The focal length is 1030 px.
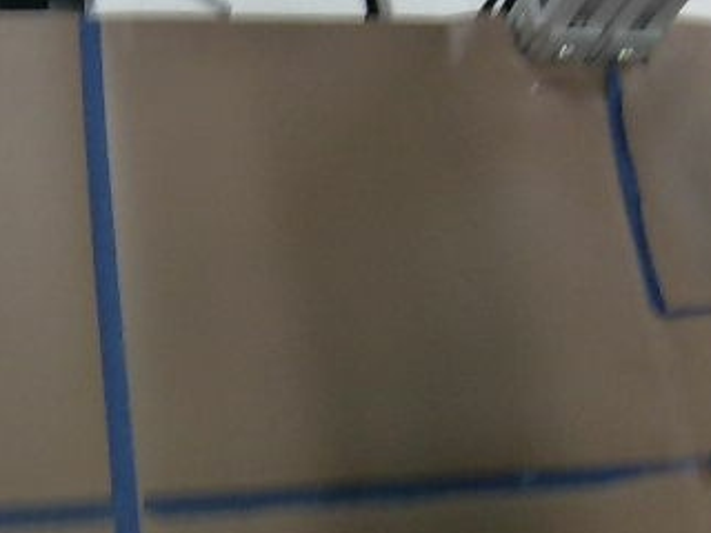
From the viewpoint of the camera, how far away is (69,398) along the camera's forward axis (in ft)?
1.32

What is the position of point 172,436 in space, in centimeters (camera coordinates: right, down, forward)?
(-7.3, 6.8, 40.6)

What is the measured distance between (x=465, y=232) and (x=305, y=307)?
0.279 ft

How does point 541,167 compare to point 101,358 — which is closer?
point 101,358

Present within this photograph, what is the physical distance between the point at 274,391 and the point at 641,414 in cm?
16.3

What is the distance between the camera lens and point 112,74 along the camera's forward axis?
0.47 m

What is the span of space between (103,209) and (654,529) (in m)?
0.27

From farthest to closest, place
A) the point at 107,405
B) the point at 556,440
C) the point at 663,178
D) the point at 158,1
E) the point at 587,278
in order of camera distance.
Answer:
the point at 158,1, the point at 663,178, the point at 587,278, the point at 556,440, the point at 107,405

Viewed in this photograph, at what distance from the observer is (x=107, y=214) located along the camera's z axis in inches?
17.26

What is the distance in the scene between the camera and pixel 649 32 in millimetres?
516

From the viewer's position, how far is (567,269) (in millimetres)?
483

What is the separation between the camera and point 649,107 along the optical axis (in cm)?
53.1

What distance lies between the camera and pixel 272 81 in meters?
0.48

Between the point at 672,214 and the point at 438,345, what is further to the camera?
the point at 672,214

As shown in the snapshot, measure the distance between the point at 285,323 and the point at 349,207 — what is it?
0.212 feet

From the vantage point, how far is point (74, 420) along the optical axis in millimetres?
399

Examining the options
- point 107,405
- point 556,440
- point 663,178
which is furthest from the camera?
point 663,178

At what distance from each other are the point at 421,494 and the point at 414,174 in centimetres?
14.9

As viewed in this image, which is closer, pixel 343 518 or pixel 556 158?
pixel 343 518

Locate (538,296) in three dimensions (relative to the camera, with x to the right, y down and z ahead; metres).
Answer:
(0.081, 0.014, 0.473)

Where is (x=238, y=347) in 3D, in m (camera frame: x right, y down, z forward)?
(-0.049, 0.034, 0.428)

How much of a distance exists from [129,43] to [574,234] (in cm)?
22.1

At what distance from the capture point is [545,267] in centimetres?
48.0
